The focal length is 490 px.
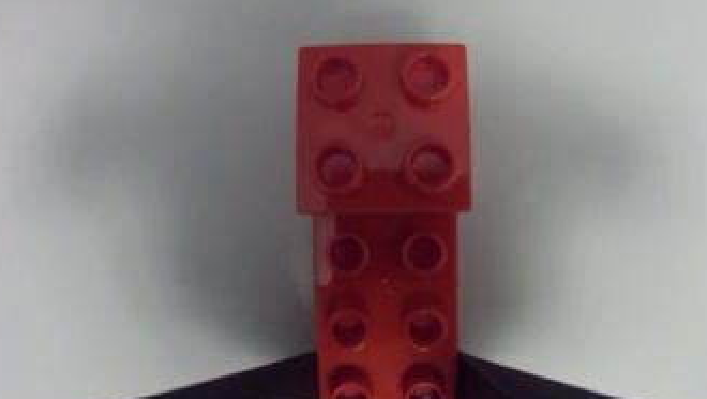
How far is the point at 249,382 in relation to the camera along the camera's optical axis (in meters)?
0.077

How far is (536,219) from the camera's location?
0.361ft

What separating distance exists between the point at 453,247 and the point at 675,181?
6.4 cm

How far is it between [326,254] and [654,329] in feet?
0.279

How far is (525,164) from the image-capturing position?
0.111 meters

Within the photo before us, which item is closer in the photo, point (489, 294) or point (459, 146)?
point (459, 146)

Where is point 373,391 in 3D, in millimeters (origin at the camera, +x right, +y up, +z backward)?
(4, -43, -104)

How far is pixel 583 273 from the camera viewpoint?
0.108m

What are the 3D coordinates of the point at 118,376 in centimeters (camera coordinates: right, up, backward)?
(-6.7, -4.8, -12.0)

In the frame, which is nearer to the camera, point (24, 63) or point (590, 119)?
point (590, 119)

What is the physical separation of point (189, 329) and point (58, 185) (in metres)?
0.059

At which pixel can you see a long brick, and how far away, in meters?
(386, 324), 0.104 meters

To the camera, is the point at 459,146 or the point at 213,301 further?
the point at 213,301

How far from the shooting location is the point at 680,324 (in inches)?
4.08

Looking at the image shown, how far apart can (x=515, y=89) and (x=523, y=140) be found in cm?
1.3

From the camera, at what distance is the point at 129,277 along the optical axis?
0.121 metres

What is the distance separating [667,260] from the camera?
0.105 metres

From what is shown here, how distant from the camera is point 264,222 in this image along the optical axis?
0.386 ft
